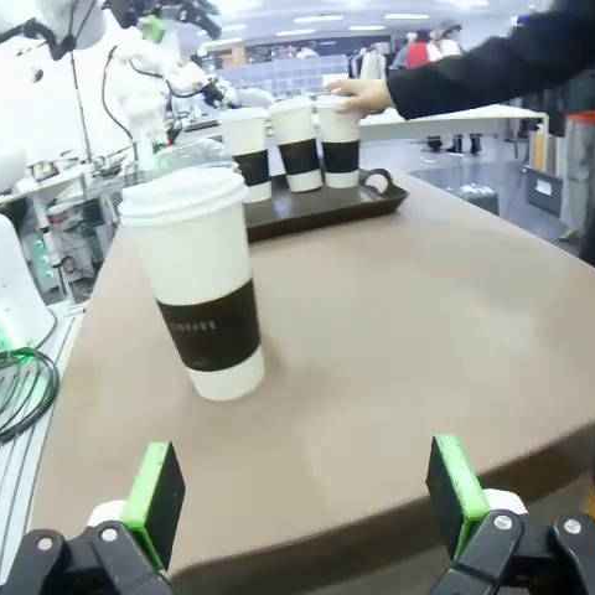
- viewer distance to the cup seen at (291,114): 73 centimeters
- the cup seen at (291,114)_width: 7 centimeters
